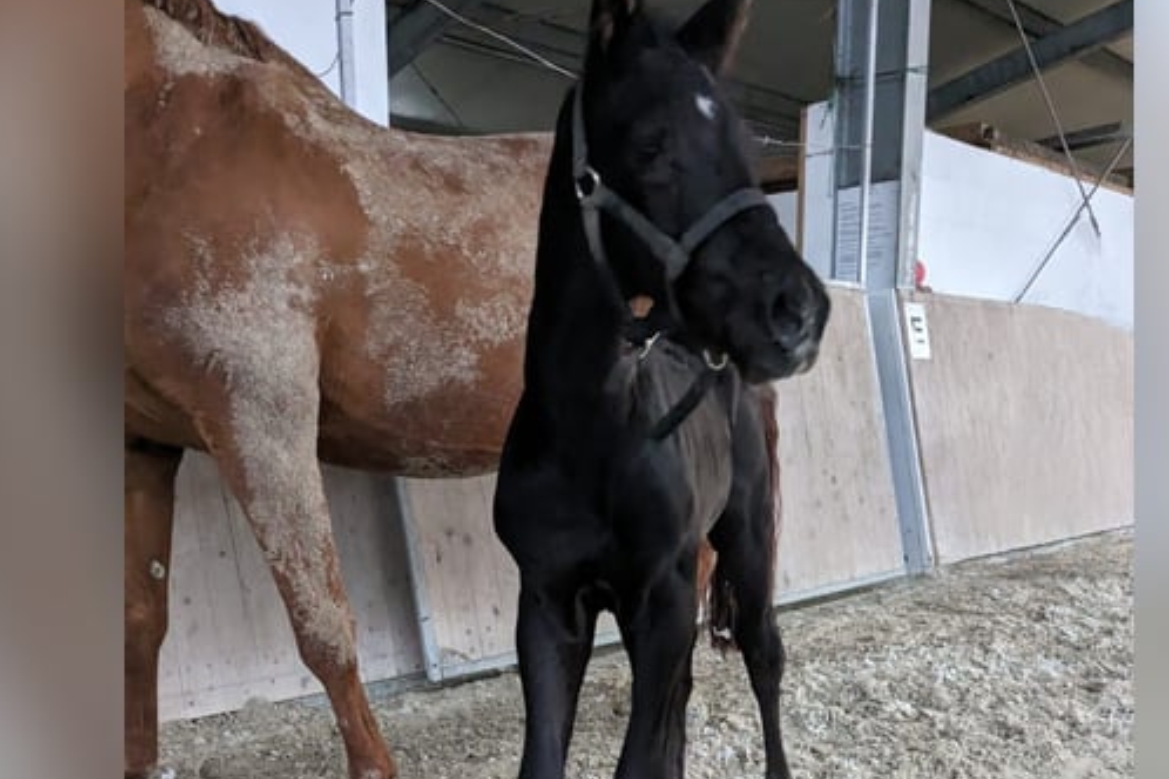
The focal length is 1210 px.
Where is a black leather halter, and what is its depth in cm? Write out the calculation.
Location: (658, 245)
Opposite edges: (583, 80), (705, 390)
Span in pixels = sqrt((705 - 583)^2 + (390 - 80)^2) = 333 px
Physical span ≈ 36.0 cm
Distance from the camera = focal length * physical span / span in pixels = 1210 * 36.0 / 333 = 130.8 cm
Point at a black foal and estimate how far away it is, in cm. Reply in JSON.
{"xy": [639, 472], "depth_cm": 141.1}
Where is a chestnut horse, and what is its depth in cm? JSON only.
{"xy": [299, 327], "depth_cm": 211.0}
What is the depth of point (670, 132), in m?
1.303
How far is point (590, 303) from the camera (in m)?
1.430
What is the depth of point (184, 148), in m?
2.046
